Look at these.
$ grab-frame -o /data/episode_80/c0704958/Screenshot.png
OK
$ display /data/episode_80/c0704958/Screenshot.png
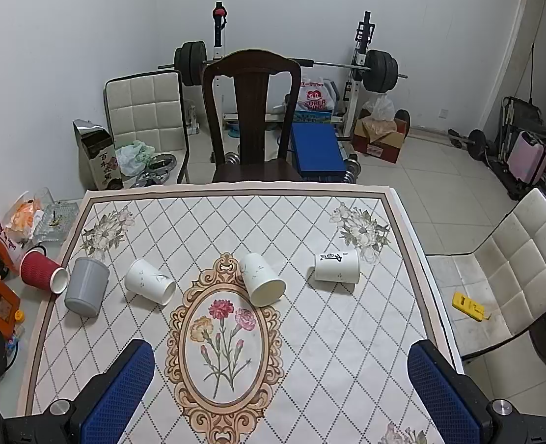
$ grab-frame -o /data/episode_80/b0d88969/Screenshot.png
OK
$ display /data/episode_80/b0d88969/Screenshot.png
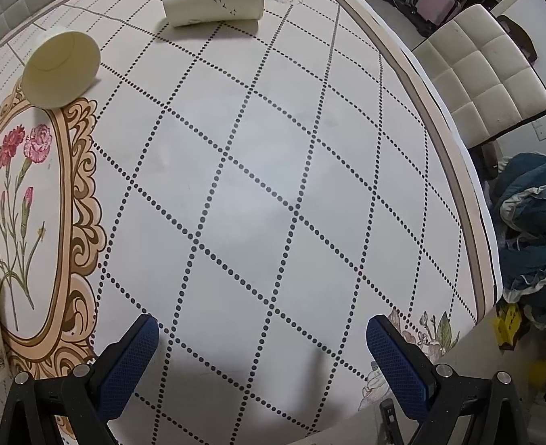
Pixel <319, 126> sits 18.4 cm from the camera.
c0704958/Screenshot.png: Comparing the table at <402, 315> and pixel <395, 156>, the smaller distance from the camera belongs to the table at <402, 315>.
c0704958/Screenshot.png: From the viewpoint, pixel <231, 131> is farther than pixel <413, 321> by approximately 186.6 cm.
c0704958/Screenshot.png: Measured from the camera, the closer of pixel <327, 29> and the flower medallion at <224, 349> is the flower medallion at <224, 349>.
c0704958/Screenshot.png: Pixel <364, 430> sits 40.6 cm from the camera.
